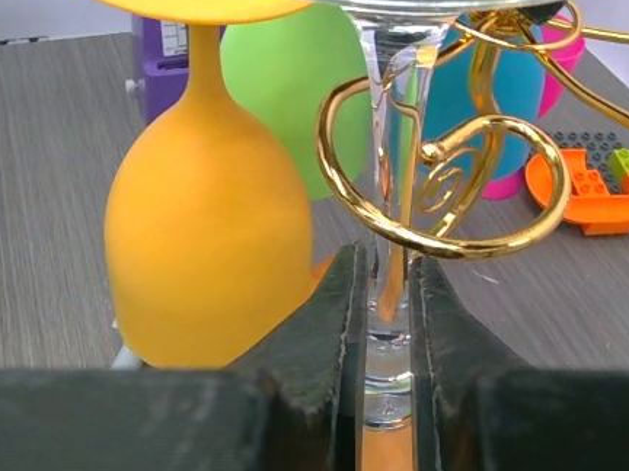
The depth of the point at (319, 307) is 11 cm.
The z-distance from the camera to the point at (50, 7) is 75 cm.
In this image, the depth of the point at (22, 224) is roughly 54 cm.
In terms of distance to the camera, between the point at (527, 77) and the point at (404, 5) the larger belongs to the point at (527, 77).
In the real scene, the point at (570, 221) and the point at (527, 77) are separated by 15 cm, point to point.
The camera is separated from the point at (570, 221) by 54 cm.
